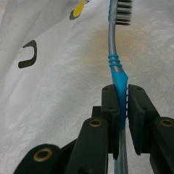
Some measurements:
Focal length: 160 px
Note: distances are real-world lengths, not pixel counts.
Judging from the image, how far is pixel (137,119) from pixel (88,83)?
14.5 centimeters
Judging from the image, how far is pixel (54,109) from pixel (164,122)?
16.0 centimeters
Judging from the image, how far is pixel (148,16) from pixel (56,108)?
20.3 centimeters
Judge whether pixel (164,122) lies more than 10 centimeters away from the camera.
no
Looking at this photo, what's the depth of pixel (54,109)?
20.7 centimeters
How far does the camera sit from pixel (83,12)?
28.9 centimeters
